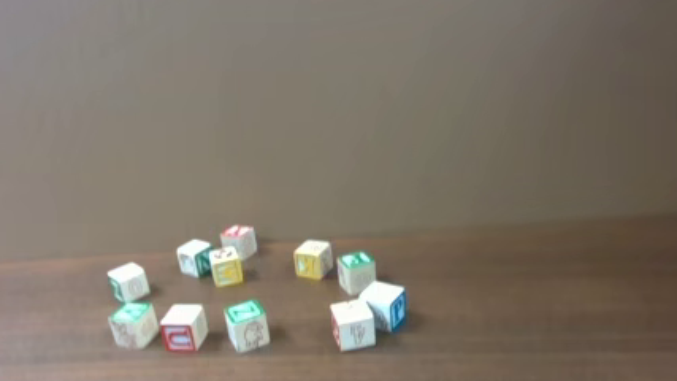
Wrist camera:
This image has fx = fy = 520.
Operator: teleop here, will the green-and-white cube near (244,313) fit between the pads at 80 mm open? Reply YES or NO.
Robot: YES.
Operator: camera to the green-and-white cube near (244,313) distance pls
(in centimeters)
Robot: It's 44.1 cm away.
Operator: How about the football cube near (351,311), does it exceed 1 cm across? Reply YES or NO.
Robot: YES.
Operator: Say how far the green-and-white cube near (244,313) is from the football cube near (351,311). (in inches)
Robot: The distance is about 3.6 in.
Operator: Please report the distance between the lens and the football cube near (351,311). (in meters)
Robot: The football cube near (351,311) sits about 0.425 m away.
